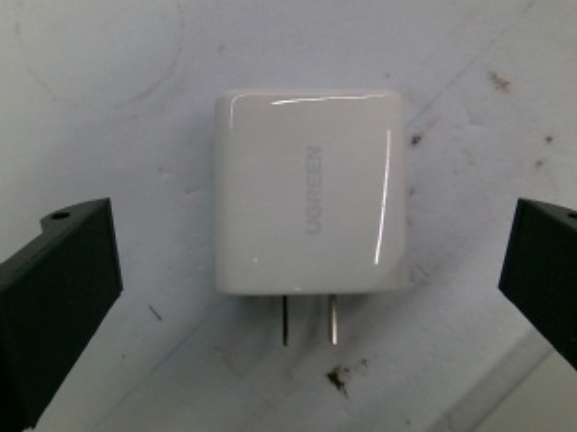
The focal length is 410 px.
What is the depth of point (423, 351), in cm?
12.2
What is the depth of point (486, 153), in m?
0.124
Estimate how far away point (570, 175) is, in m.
0.125
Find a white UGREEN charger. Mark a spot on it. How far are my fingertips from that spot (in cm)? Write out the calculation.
Where the fingertips would meet: at (308, 235), depth ≈ 11.4 cm
White UGREEN charger: at (309, 148), depth ≈ 9.9 cm
Forward = object depth - fingertip depth = 9.9 - 11.4 = -1.5 cm
Right of the fingertips ≈ -0.1 cm
Down from the fingertips ≈ -2.2 cm
Straight-line distance = √(forward² + right² + down²) = √((-1.5)² + (-0.1)² + (-2.2)²) = 2.7 cm
